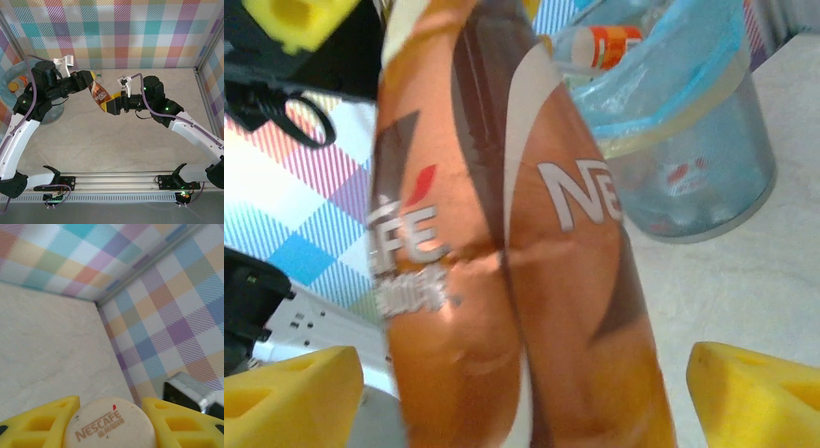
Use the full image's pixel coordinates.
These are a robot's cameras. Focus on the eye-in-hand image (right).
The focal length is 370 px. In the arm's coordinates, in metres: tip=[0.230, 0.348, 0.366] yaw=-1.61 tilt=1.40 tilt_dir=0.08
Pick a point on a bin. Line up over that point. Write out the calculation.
Bin: at (717, 187)
Spot straight below the gripper: (523, 363)
Gap right in the picture ≈ 0.102 m
Gap up in the picture ≈ 0.321 m
Picture right, in the arm's axes = (cos(yaw), sin(yaw)) = (cos(-1.61), sin(-1.61)) = (-0.039, -0.999)
Picture up, in the arm's axes = (-sin(yaw), cos(yaw)) = (0.999, -0.039)
Move = gap right × picture right + gap up × picture up = 0.102 × (-0.039, -0.999) + 0.321 × (0.999, -0.039) = (0.317, -0.114) m
New position = tip + move = (0.230, 0.348) + (0.317, -0.114) = (0.547, 0.234) m
Distance to move = √(0.317² + (-0.114)²) = 0.337 m
Lined up before moving (within 0.02 m)? 0.337 ≥ 0.02, so no
